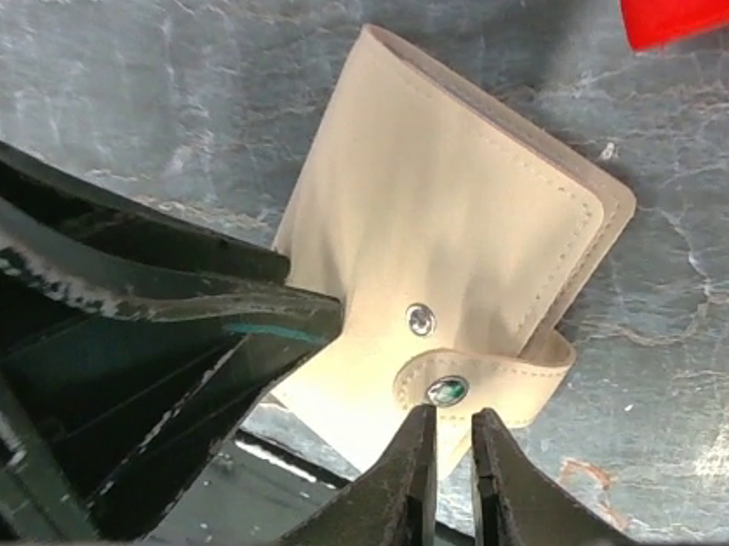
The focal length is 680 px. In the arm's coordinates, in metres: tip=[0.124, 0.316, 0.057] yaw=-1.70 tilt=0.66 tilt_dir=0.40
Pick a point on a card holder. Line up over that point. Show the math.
Card holder: at (454, 226)
Where the gripper would land: (475, 397)
Offset right in the picture: about -0.007 m
Offset up in the picture: about 0.038 m
Picture right, in the arm's axes = (cos(yaw), sin(yaw)) = (cos(-1.70), sin(-1.70)) = (-0.129, -0.992)
Picture up, in the arm's axes = (-sin(yaw), cos(yaw)) = (0.992, -0.129)
Move = offset right * picture right + offset up * picture up = -0.007 * (-0.129, -0.992) + 0.038 * (0.992, -0.129) = (0.039, 0.002) m
Goal = tip + move = (0.124, 0.316) + (0.039, 0.002) = (0.163, 0.318) m
Distance to move = sqrt(0.039^2 + 0.002^2) = 0.039 m
Lined up before moving (within 0.02 m)? 0.039 >= 0.02, so no
